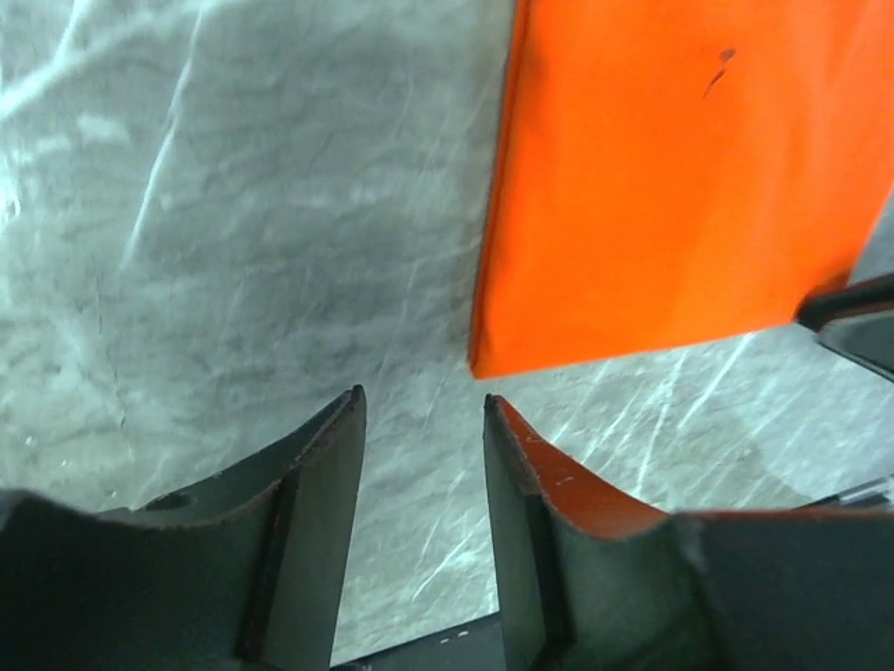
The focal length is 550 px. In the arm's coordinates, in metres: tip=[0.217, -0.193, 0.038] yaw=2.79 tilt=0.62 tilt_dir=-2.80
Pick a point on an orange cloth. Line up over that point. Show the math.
Orange cloth: at (693, 178)
Spot straight below the gripper: (381, 355)
Error right in the image ≈ 0.107 m
Error up in the image ≈ 0.047 m
Image right, in the arm's axes = (cos(yaw), sin(yaw)) = (cos(2.79), sin(2.79)) = (-0.939, 0.344)
Image up, in the arm's axes = (-sin(yaw), cos(yaw)) = (-0.344, -0.939)
Move = error right × image right + error up × image up = 0.107 × (-0.939, 0.344) + 0.047 × (-0.344, -0.939) = (-0.117, -0.007) m
Target = tip + move = (0.217, -0.193) + (-0.117, -0.007) = (0.100, -0.200) m
Length of the move = √((-0.117)² + (-0.007)²) = 0.117 m
Lined up already (within 0.02 m)? 0.117 ≥ 0.02, so no
